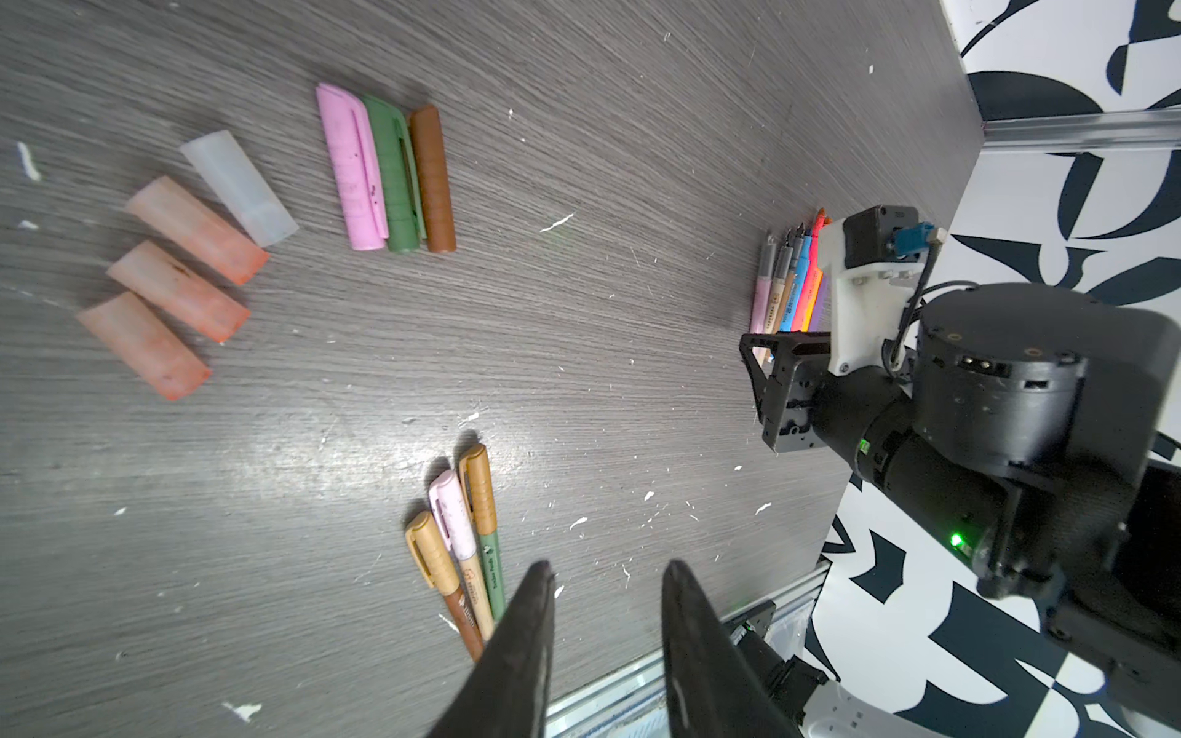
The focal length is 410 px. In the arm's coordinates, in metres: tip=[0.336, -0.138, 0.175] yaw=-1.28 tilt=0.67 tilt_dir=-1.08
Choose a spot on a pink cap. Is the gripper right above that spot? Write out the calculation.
Pink cap: at (120, 321)
Going straight down, the gripper lands at: (413, 369)
Error right in the picture ~ -0.091 m
Error up in the picture ~ 0.042 m
Picture right, in the arm's axes = (cos(yaw), sin(yaw)) = (cos(-1.28), sin(-1.28)) = (0.287, -0.958)
Picture up, in the arm's axes = (-sin(yaw), cos(yaw)) = (0.958, 0.287)
Move = error right * picture right + error up * picture up = -0.091 * (0.287, -0.958) + 0.042 * (0.958, 0.287) = (0.014, 0.099) m
Goal = tip + move = (0.336, -0.138) + (0.014, 0.099) = (0.350, -0.039) m
Distance to move = sqrt(0.014**2 + 0.099**2) = 0.100 m
Lined up (within 0.02 m)? 0.100 >= 0.02, so no
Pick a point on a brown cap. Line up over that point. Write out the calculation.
Brown cap: at (424, 539)
Going straight down, the gripper lands at: (413, 369)
Error right in the picture ~ -0.009 m (measured parallel to the ground, though from here the point appears right of the landing spot)
Error up in the picture ~ -0.093 m
Picture right, in the arm's axes = (cos(yaw), sin(yaw)) = (cos(-1.28), sin(-1.28)) = (0.287, -0.958)
Picture up, in the arm's axes = (-sin(yaw), cos(yaw)) = (0.958, 0.287)
Move = error right * picture right + error up * picture up = -0.009 * (0.287, -0.958) + (-0.093) * (0.958, 0.287) = (-0.092, -0.018) m
Goal = tip + move = (0.336, -0.138) + (-0.092, -0.018) = (0.244, -0.156) m
Distance to move = sqrt((-0.092)**2 + (-0.018)**2) = 0.094 m
Lined up before moving (within 0.02 m)? 0.094 >= 0.02, so no
